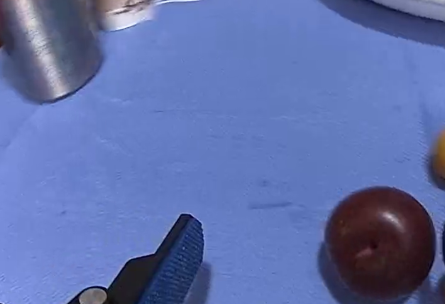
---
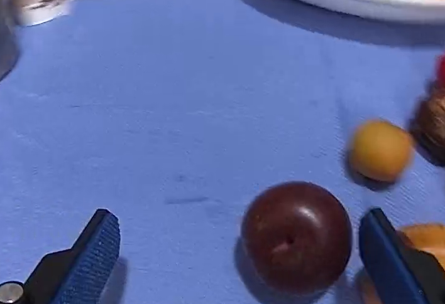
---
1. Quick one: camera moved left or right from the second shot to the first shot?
left
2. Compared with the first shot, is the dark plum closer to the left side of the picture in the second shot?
yes
